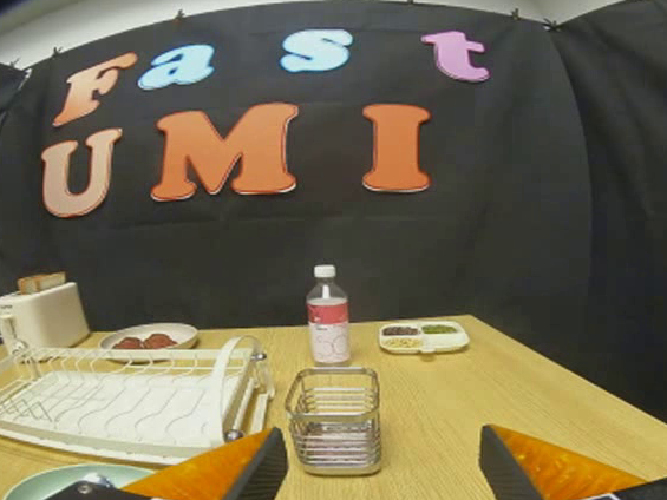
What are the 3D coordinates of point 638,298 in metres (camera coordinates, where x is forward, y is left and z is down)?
(0.672, -0.686, 0.100)

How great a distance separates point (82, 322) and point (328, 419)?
0.718 metres

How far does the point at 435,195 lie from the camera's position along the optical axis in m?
0.860

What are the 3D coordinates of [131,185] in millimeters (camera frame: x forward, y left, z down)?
(846, 492, -195)

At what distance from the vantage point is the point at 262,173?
0.849 metres

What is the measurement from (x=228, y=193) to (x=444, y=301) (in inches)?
22.67

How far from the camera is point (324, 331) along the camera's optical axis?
54.7cm

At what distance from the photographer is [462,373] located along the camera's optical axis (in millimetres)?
495

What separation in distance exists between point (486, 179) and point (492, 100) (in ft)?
0.798

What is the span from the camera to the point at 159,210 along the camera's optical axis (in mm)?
852

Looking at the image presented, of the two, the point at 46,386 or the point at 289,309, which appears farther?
the point at 289,309

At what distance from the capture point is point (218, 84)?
0.836 metres

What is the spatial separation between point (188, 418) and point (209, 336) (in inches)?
15.78

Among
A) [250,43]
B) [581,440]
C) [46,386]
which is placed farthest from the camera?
[250,43]

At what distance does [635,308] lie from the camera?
676 millimetres

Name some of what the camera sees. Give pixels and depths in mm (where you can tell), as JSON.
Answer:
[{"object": "clear plastic bottle", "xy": [327, 315]}, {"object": "white divided tray", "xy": [423, 336], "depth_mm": 640}, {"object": "small square wire basket", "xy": [335, 420]}, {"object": "white toaster", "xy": [40, 315], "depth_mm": 563}, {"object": "pale green plate", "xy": [56, 482]}, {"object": "small dish", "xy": [149, 339], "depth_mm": 675}]

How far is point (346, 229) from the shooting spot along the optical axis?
86.2 centimetres

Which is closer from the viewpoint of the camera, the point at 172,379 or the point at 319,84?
the point at 172,379
